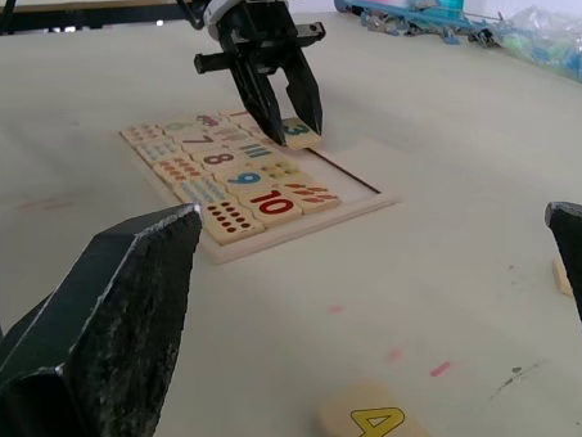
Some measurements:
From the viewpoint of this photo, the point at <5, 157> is 36.9 centimeters away.
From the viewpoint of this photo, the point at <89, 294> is 6.6 centimeters away.
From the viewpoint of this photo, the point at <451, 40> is 74.8 centimeters away.
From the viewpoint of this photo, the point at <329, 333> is 21.9 centimeters away.
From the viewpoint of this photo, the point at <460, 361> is 20.5 centimeters away.
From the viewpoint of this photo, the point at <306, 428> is 17.9 centimeters away.
